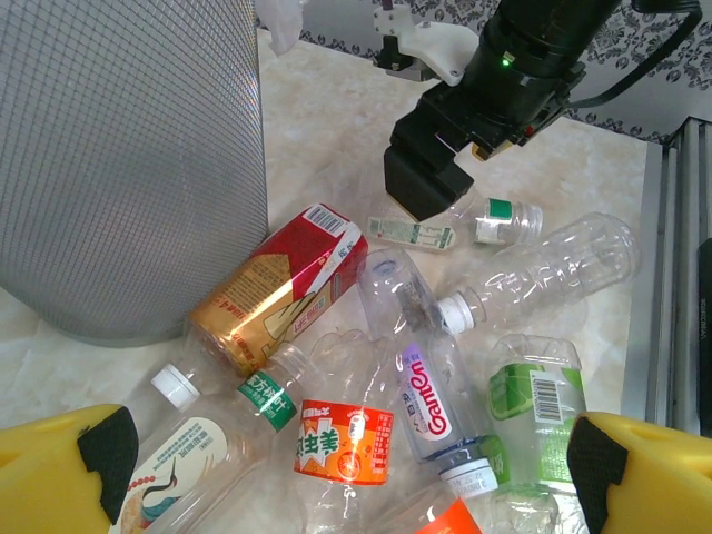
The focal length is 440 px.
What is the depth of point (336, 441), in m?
0.25
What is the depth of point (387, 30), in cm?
30.7
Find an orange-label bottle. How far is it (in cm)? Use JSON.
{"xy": [345, 438], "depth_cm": 24.7}
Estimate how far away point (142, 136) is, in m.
0.20
